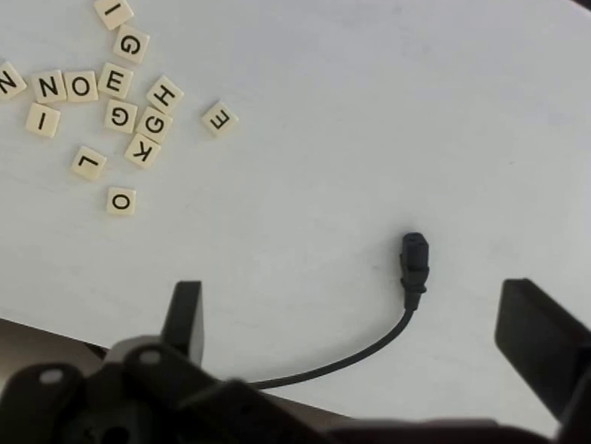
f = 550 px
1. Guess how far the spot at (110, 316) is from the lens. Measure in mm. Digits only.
407
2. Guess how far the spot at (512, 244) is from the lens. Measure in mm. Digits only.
449
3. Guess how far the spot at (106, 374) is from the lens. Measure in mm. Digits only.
113
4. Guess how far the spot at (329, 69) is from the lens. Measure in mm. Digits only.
376
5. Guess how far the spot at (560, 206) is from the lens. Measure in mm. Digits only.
444
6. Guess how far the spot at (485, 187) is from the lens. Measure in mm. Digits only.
427
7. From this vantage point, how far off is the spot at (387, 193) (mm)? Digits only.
415
